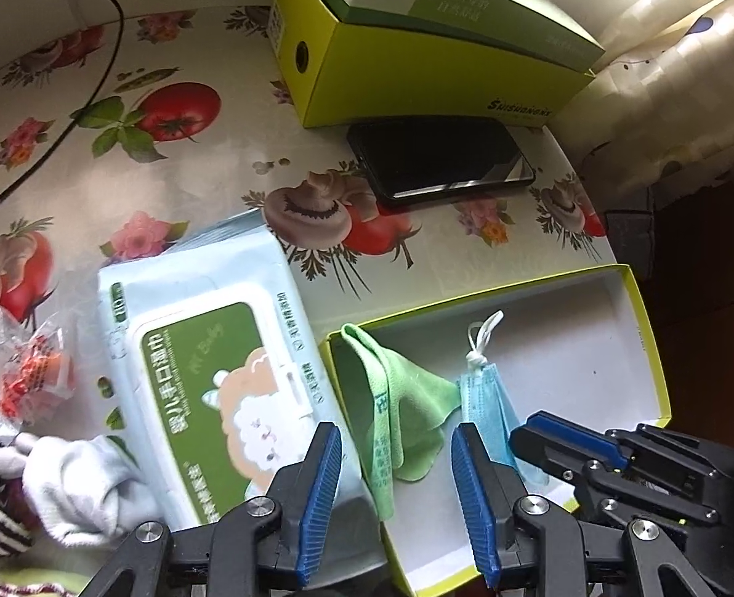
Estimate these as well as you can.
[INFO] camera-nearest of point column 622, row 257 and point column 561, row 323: Point column 561, row 323
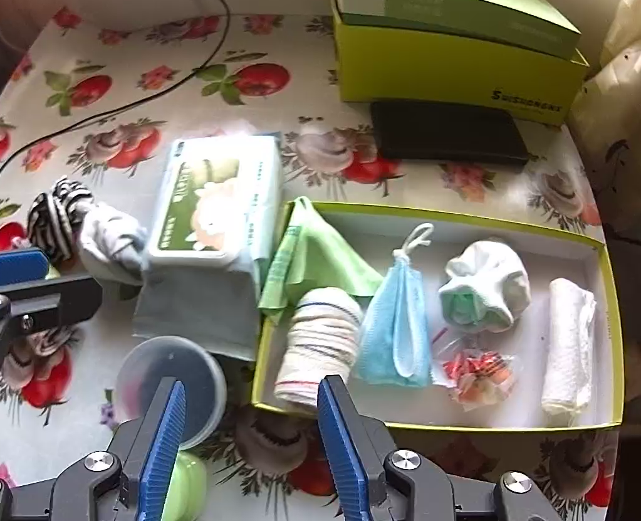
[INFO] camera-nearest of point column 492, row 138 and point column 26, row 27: Point column 492, row 138
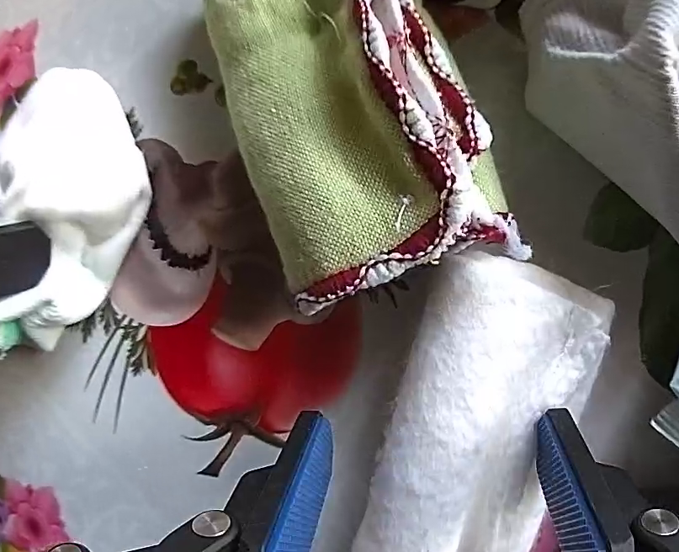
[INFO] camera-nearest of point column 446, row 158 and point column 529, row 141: Point column 446, row 158
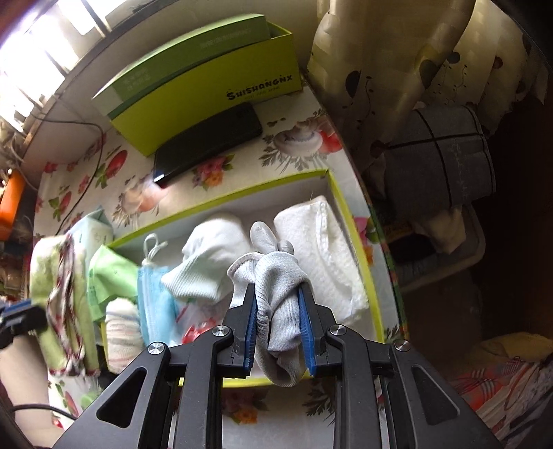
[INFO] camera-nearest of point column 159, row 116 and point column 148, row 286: Point column 148, row 286
